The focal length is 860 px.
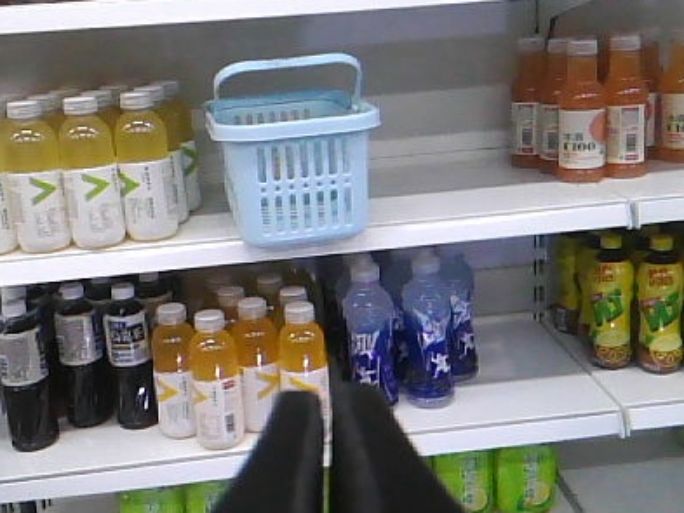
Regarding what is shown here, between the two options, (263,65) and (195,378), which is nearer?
(263,65)

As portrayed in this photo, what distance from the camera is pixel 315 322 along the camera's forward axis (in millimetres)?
1236

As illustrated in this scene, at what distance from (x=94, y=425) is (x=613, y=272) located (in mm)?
782

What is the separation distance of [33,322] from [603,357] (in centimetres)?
82.7

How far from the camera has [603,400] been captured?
1225mm

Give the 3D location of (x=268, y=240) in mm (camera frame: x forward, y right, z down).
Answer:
(1002, -86, -18)

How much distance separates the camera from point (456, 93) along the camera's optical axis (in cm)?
139.1

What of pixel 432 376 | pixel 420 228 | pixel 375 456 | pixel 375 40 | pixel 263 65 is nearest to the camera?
pixel 375 456

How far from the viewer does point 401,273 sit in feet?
4.02

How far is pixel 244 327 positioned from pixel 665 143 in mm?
689

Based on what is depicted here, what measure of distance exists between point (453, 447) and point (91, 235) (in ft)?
1.82

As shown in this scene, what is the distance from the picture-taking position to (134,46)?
131.4 cm

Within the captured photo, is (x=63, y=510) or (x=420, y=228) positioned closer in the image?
(x=420, y=228)

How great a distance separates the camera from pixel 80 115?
1012 mm

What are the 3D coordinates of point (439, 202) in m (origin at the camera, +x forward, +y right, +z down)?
(1.163, 0.132, -0.073)

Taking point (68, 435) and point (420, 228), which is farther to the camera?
point (68, 435)

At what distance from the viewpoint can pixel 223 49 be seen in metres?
1.33

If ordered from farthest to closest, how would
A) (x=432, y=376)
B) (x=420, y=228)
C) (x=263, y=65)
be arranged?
(x=432, y=376) > (x=420, y=228) > (x=263, y=65)

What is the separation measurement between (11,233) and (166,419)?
33.1 cm

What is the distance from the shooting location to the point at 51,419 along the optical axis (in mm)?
1197

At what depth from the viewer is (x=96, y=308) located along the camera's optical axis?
1.20 meters

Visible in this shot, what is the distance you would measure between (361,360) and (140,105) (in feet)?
1.50

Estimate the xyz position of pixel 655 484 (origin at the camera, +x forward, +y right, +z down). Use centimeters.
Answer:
(145.3, 51.6, 37.6)
